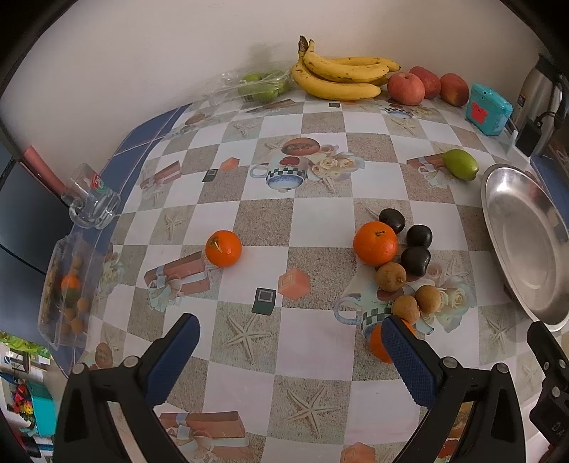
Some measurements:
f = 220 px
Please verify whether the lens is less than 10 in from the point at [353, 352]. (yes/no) yes
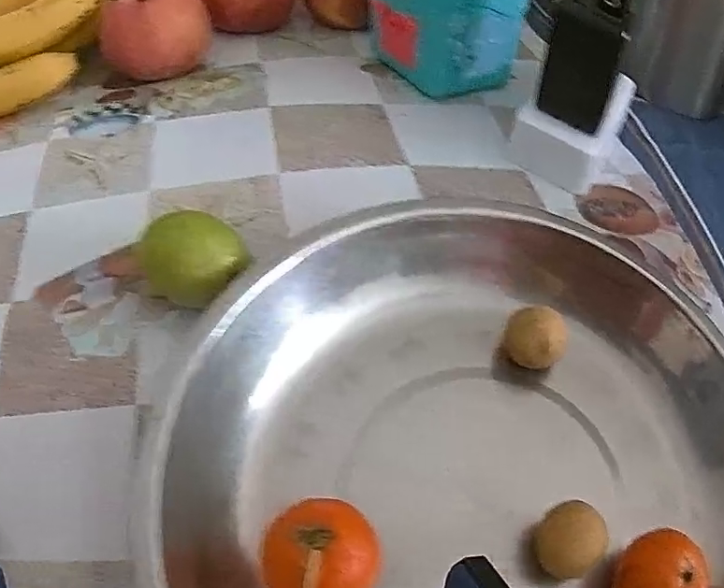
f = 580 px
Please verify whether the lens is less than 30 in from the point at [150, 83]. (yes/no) yes
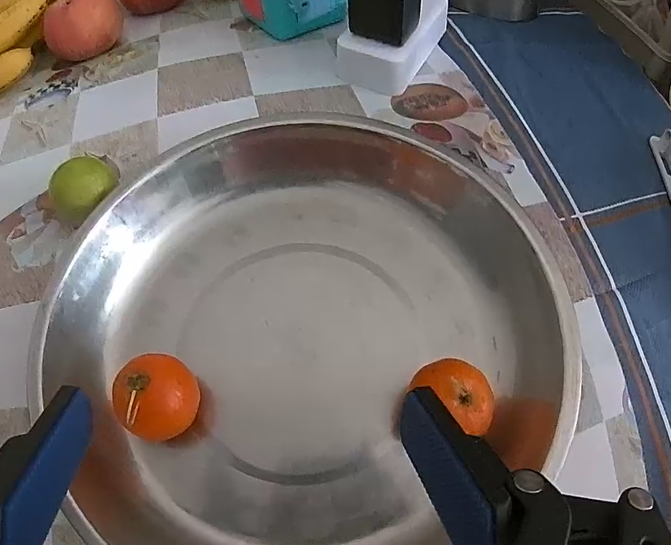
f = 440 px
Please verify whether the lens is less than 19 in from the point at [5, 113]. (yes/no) yes
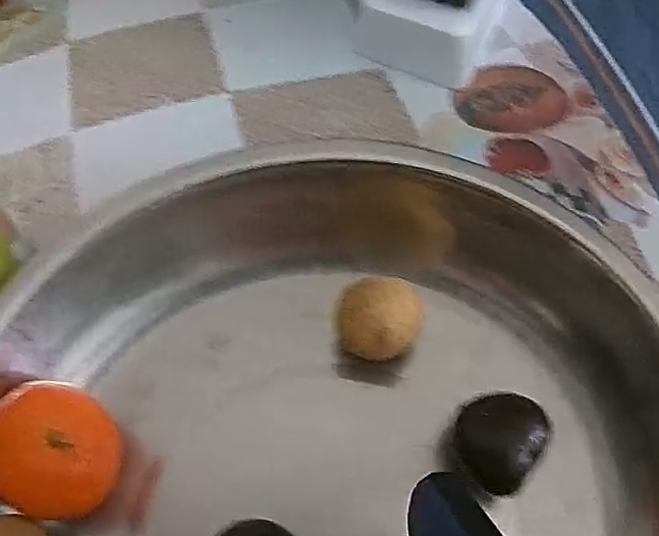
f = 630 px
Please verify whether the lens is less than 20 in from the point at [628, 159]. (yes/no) yes
